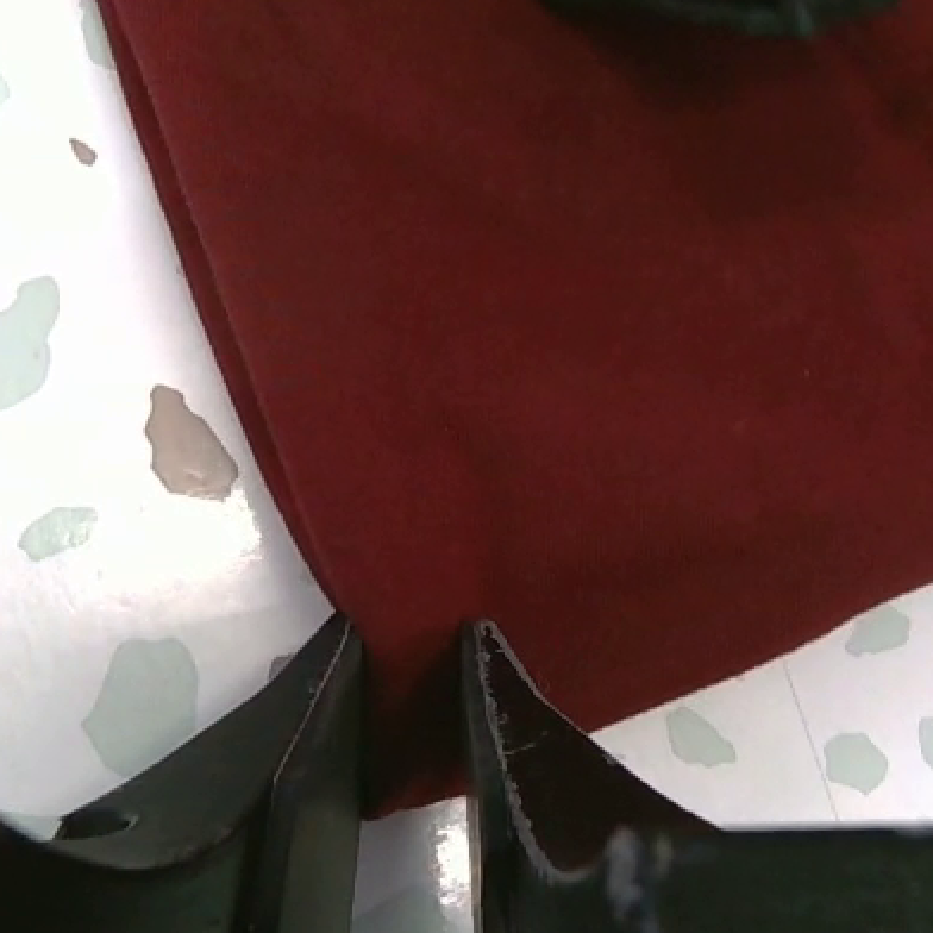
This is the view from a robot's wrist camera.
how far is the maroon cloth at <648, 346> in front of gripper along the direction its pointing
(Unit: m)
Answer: 0.052
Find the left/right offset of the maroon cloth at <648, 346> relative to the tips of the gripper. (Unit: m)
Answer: 0.042 to the right
